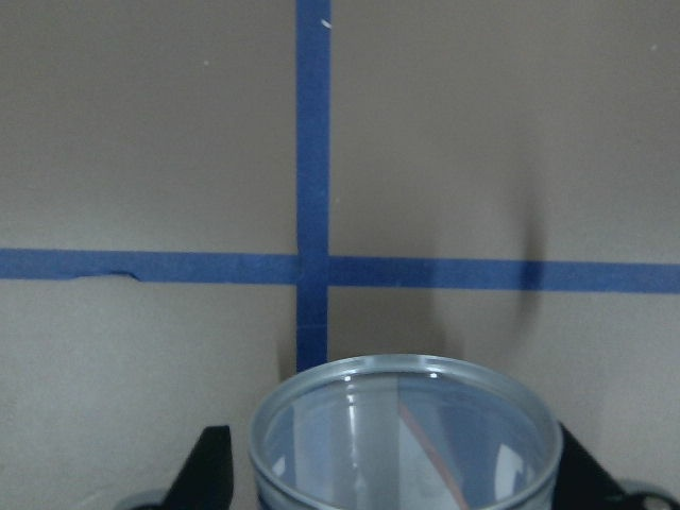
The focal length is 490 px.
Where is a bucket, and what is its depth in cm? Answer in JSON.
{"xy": [386, 430], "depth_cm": 16.3}
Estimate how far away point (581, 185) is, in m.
0.16
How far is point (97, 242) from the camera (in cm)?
15.8
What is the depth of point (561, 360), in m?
0.17
